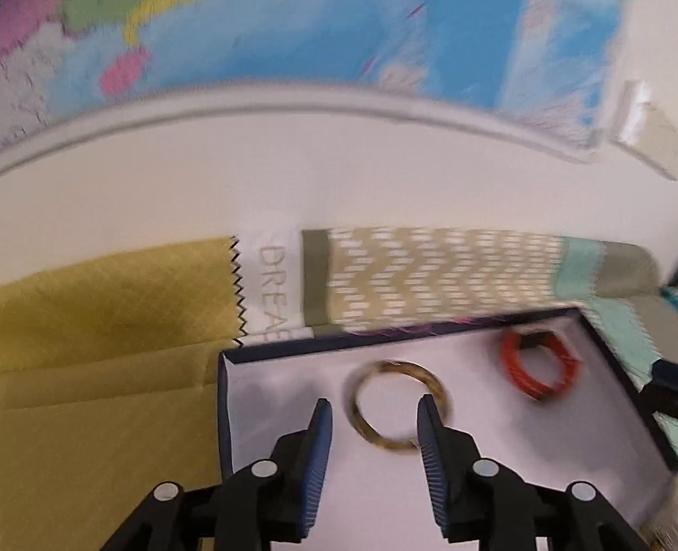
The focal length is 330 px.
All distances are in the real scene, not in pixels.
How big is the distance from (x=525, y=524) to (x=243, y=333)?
24.3cm

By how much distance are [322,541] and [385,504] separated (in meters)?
0.04

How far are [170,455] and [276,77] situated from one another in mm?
235

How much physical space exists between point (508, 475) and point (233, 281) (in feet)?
0.72

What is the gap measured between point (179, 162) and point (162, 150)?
0.64 inches

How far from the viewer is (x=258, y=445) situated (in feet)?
0.51

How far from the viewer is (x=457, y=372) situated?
0.684ft

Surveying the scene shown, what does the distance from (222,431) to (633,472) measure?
289mm

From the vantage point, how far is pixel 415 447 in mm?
165

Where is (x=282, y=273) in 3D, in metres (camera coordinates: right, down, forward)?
(-0.043, -0.002, 0.249)

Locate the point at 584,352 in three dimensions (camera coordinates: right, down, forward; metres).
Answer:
(0.220, 0.062, 0.231)

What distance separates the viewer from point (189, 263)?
0.23 m

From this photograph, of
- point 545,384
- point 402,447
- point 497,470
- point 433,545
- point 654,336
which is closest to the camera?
point 497,470

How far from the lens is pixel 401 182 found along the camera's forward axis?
0.26m

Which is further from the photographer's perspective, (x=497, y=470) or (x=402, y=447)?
(x=402, y=447)

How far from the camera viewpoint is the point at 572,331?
247 mm

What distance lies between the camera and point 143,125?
17.7 cm

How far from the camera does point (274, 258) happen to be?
241 millimetres

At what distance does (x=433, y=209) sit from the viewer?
0.28 m

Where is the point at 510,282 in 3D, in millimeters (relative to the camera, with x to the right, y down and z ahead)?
(183, 3, 320)

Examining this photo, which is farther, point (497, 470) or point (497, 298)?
point (497, 298)

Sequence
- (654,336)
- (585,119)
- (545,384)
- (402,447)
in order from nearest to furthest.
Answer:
(402,447) < (545,384) < (585,119) < (654,336)

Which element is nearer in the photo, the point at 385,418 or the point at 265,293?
the point at 385,418
